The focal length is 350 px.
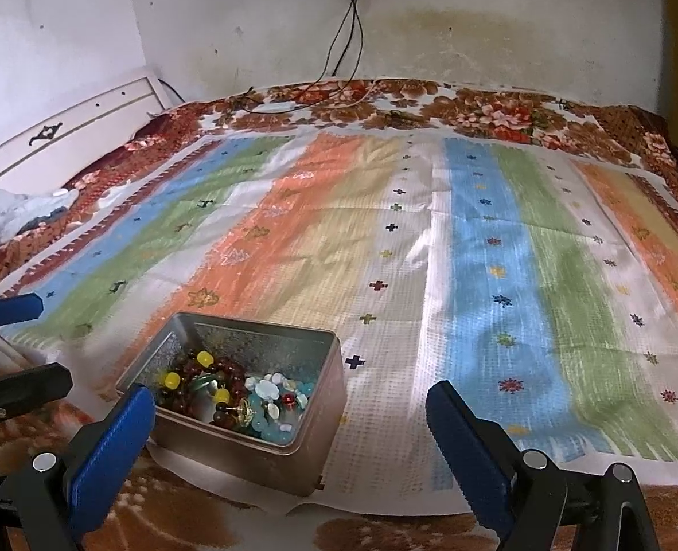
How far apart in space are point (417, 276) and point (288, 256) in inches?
6.43

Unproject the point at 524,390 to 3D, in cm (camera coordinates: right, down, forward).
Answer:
(15.9, 9.2, 25.6)

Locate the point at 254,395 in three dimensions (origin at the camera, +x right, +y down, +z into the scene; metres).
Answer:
(-0.064, 0.094, 0.259)

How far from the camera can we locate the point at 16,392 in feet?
0.309

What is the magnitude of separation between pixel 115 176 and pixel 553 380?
104.5cm

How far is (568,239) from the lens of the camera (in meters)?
0.444

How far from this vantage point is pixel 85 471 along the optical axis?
5.5 cm

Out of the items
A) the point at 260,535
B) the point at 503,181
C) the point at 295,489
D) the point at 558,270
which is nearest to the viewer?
the point at 260,535

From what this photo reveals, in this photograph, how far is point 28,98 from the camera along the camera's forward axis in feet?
2.311

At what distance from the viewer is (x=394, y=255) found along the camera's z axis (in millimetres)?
430

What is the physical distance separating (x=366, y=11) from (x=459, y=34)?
0.320 m

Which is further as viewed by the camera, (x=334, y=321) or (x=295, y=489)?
(x=334, y=321)

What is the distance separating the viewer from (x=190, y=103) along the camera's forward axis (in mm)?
1235

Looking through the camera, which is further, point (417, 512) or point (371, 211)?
point (371, 211)

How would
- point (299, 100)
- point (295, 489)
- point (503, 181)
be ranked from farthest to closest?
point (299, 100) > point (503, 181) > point (295, 489)

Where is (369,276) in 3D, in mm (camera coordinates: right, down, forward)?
(35, 1, 404)

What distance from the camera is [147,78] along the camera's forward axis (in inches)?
46.45

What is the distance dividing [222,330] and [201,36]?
1386mm

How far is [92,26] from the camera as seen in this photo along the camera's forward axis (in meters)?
0.861

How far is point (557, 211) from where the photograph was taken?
51.0cm

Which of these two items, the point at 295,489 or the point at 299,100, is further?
the point at 299,100

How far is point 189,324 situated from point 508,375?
0.914 ft

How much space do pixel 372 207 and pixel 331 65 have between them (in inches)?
34.35
